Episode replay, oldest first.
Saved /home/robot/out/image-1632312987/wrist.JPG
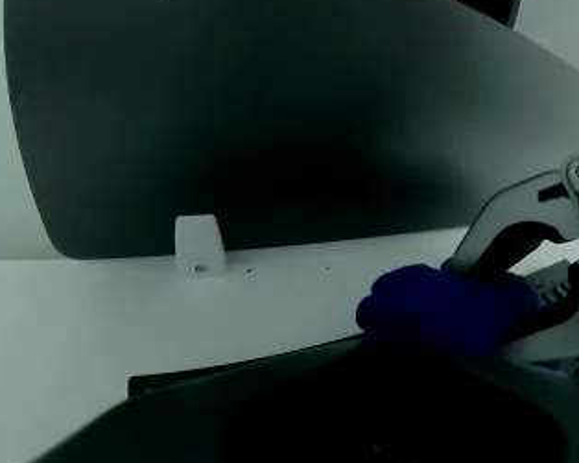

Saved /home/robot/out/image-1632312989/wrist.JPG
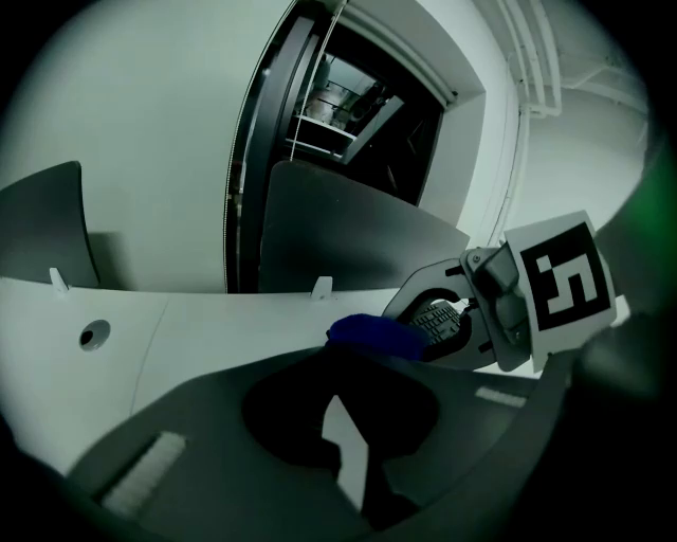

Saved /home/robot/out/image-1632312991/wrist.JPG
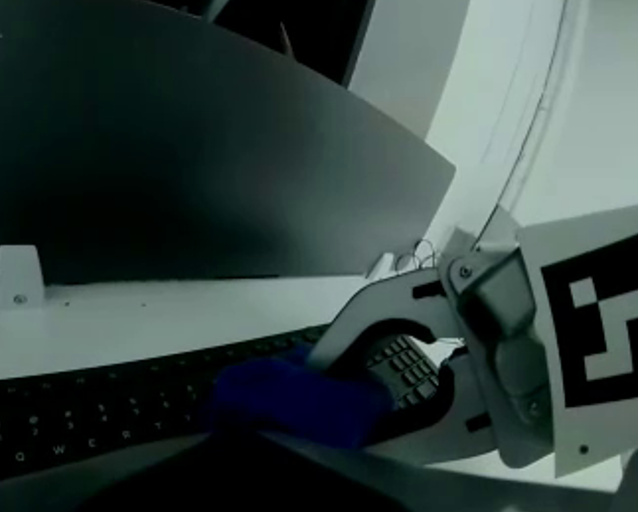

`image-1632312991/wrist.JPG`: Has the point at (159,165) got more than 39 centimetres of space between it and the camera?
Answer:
No
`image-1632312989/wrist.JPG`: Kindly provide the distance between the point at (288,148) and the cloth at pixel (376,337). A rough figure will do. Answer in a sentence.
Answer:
My estimate is 132 centimetres.
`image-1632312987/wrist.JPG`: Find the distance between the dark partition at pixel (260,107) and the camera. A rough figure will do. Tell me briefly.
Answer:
Approximately 20 centimetres.
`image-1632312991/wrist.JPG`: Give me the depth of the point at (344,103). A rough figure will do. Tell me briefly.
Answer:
Around 33 centimetres.
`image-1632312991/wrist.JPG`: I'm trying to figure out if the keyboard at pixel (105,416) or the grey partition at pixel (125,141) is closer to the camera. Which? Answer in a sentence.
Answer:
The keyboard is nearer.
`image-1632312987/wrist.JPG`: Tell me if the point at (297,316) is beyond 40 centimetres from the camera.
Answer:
No
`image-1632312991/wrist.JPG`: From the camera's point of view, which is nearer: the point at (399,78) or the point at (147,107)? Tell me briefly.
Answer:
The point at (147,107), I think.
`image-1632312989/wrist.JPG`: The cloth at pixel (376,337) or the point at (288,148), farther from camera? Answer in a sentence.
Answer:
The farther one is the point at (288,148).
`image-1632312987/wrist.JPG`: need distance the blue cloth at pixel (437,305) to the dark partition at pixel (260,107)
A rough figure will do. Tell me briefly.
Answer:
approx 17 centimetres
